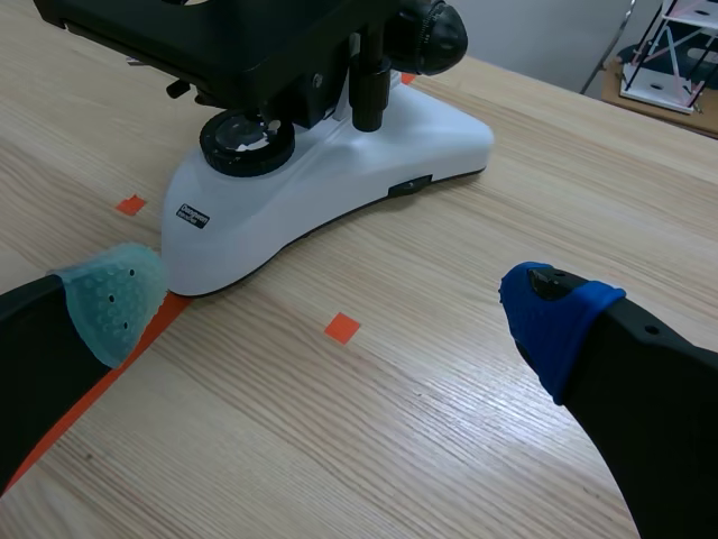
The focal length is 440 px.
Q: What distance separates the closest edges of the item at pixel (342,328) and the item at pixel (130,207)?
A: ~7.7 inches.
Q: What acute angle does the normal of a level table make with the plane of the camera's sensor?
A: ~55°.
